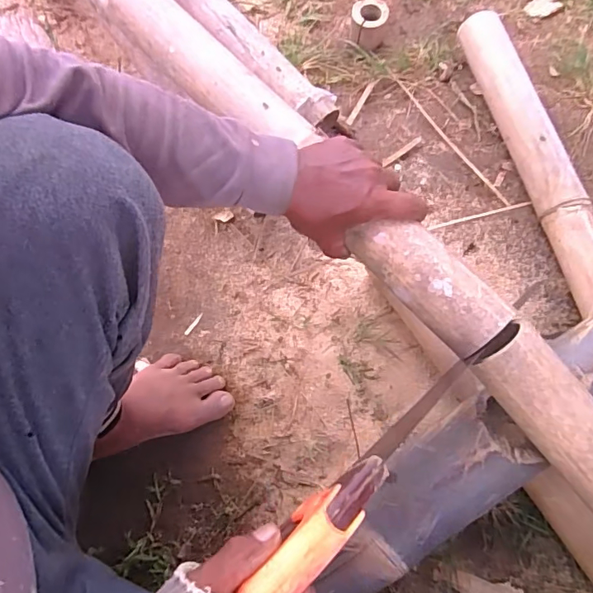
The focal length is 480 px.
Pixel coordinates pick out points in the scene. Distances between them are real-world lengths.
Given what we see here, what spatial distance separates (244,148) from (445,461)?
0.357 metres

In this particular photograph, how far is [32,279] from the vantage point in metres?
0.256

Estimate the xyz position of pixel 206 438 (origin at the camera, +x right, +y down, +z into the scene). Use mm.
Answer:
(-119, 185, 599)

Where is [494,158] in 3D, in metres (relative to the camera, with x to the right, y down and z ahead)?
(0.311, -0.217, 0.800)

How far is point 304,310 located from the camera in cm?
67.1

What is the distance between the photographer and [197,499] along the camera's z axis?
0.575m

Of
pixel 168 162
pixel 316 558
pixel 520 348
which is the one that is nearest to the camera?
pixel 316 558

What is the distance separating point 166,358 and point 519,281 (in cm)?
51.2

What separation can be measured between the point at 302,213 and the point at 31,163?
24.3 cm

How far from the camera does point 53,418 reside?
0.307 meters

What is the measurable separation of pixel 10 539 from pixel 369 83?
2.746 ft

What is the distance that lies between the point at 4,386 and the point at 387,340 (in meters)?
0.482

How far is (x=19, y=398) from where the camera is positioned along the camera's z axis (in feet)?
0.940

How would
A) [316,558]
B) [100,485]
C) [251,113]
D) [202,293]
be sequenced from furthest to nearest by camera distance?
[202,293], [100,485], [251,113], [316,558]

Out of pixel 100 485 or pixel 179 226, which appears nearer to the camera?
pixel 100 485

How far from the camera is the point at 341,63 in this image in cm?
86.6

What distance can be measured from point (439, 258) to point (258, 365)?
29.0cm

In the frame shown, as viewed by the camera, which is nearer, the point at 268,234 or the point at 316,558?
the point at 316,558

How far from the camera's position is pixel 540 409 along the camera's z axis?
440 millimetres

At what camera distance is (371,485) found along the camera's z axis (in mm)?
334

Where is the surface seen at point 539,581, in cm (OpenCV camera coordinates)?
(28.9, 34.5, 58.4)

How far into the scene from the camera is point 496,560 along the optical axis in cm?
58.0

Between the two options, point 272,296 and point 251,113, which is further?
point 272,296
